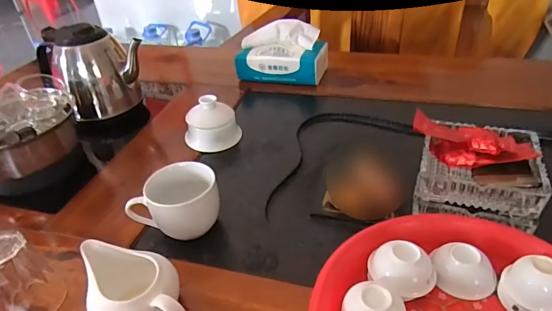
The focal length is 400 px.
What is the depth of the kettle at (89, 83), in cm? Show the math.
Endpoints: (39, 69), (139, 69)
Real span ≈ 17.2 cm
Span in the image = 139 - 39 = 100 px
Distance from the camera = focal length · real span / span in the image = 400 · 17.2 / 100 = 68.8 cm
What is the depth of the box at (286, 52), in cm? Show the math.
Endpoints: (234, 57), (328, 56)
Real span ≈ 17.4 cm
Span in the image = √((328 - 234)² + (57 - 56)²) = 94 px
Distance from the camera = focal length · real span / span in the image = 400 · 17.4 / 94 = 74.0 cm
